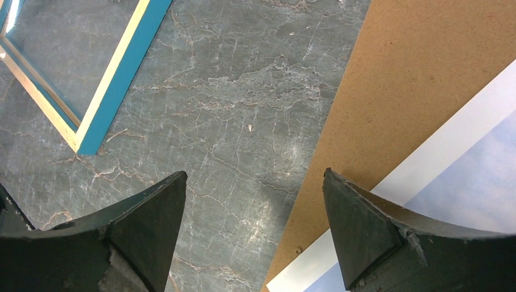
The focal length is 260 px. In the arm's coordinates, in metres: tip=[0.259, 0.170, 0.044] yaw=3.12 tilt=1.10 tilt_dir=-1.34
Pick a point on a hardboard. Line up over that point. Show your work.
Hardboard: at (389, 91)
Where the gripper would land: (278, 178)
Gap right in the picture ≈ 0.073 m
Gap up in the picture ≈ 0.049 m
Picture right, in the arm's axes = (cos(yaw), sin(yaw)) = (cos(3.12), sin(3.12)) = (-1.000, 0.022)
Picture up, in the arm's axes = (-sin(yaw), cos(yaw)) = (-0.022, -1.000)
Move = gap right × picture right + gap up × picture up = 0.073 × (-1.000, 0.022) + 0.049 × (-0.022, -1.000) = (-0.074, -0.047) m
Target = tip + move = (0.259, 0.170) + (-0.074, -0.047) = (0.185, 0.123) m
Distance to move = √((-0.074)² + (-0.047)²) = 0.088 m
Lined up before the move (within 0.02 m)? 0.088 ≥ 0.02, so no
